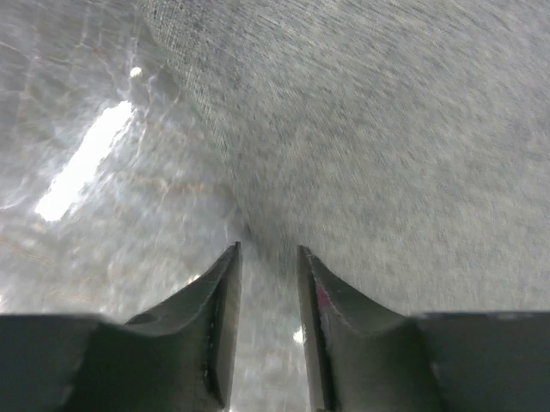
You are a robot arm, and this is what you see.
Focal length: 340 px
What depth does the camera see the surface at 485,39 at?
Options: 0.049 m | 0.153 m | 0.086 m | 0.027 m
0.153 m
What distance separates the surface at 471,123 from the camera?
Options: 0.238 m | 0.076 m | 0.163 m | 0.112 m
0.163 m
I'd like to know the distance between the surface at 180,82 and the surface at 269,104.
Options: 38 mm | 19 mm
38 mm
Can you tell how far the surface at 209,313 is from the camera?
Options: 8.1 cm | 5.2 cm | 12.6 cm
8.1 cm
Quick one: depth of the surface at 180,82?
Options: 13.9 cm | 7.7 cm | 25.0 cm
13.9 cm
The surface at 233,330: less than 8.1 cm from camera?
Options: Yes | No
No
